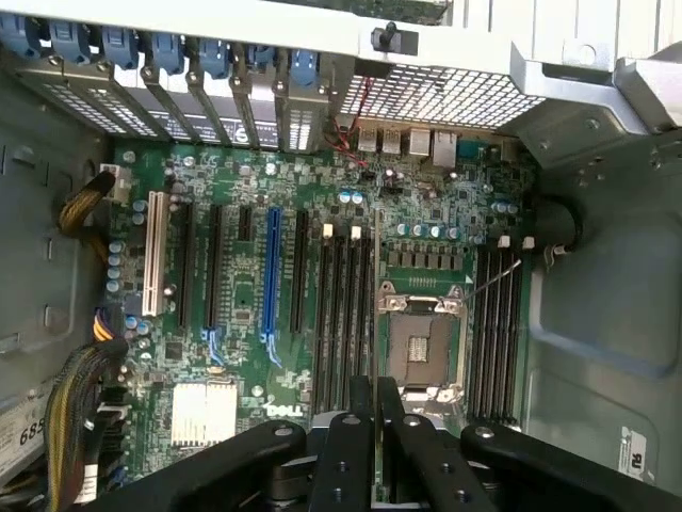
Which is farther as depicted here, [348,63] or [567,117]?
[567,117]

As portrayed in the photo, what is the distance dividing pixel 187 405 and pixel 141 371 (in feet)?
0.135

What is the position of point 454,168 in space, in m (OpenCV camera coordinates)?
(0.082, -0.067, 0.300)

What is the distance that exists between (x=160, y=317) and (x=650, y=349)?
1.006 feet

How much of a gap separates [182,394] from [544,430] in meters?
0.268

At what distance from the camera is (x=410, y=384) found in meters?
0.324

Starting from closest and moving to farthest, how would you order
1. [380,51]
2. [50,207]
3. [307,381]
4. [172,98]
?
[380,51], [172,98], [50,207], [307,381]

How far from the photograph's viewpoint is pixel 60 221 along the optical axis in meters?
0.233

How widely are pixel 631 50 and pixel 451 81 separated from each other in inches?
10.70

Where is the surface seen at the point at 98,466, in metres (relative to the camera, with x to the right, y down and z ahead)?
(-0.160, 0.136, 0.274)

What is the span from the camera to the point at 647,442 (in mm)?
222

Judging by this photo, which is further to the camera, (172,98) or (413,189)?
(413,189)

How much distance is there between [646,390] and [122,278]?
1.093ft

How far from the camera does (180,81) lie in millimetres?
202

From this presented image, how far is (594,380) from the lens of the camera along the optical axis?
26.5 cm

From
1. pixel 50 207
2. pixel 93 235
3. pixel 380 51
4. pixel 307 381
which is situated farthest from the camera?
pixel 307 381

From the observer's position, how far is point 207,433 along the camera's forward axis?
301mm

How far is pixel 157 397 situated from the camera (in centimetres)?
30.3

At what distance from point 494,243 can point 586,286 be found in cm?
7.1

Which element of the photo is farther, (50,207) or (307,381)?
(307,381)

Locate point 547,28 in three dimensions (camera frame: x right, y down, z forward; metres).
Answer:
(0.180, -0.202, 0.360)

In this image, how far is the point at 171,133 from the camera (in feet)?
0.927

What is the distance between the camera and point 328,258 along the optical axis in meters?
0.313
